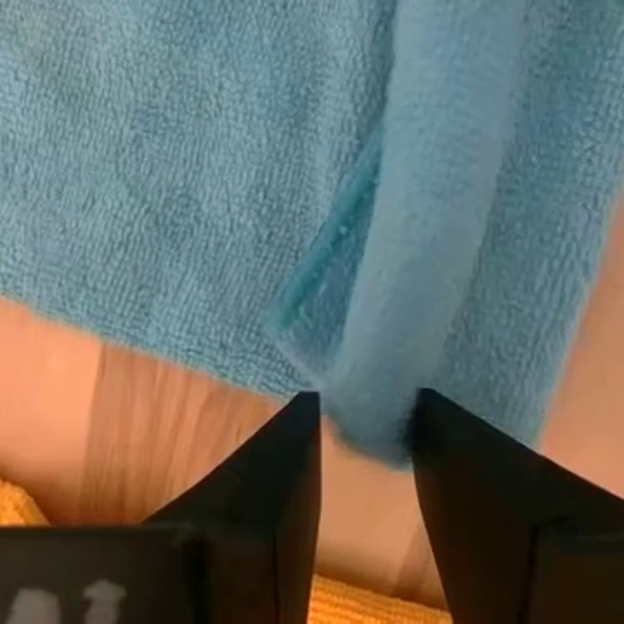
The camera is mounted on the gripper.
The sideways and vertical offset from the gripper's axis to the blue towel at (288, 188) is 0.6 inches to the left and 1.6 inches up.
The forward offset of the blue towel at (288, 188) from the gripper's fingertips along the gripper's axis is 1.0 inches.
